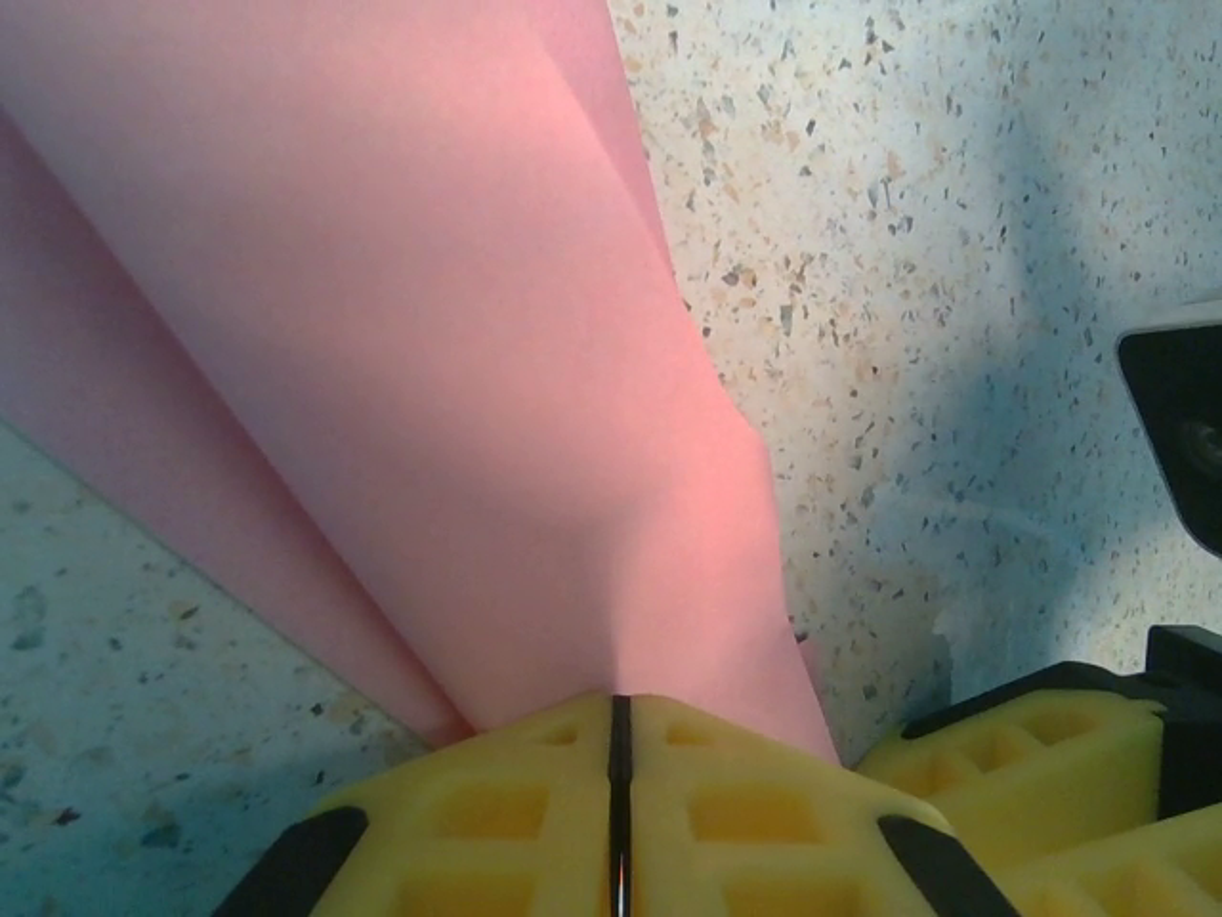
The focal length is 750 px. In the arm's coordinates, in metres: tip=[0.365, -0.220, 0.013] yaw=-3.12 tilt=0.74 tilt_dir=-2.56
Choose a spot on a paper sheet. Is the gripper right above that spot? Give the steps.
Paper sheet: pixel (438, 384)
Where the gripper would land: (606, 721)
Offset right in the picture ≈ -0.024 m
Offset up in the picture ≈ 0.043 m
Picture right, in the arm's axes = (cos(yaw), sin(yaw)) = (cos(-3.12), sin(-3.12)) = (-1.000, -0.022)
Picture up, in the arm's axes = (-sin(yaw), cos(yaw)) = (0.022, -1.000)
Move = offset right · picture right + offset up · picture up = -0.024 · (-1.000, -0.022) + 0.043 · (0.022, -1.000) = (0.025, -0.042) m
Target = tip + move = (0.365, -0.220) + (0.025, -0.042) = (0.390, -0.262) m
Distance to move = √(0.025² + (-0.042)²) = 0.049 m
Lined up (within 0.02 m)? 0.049 ≥ 0.02, so no
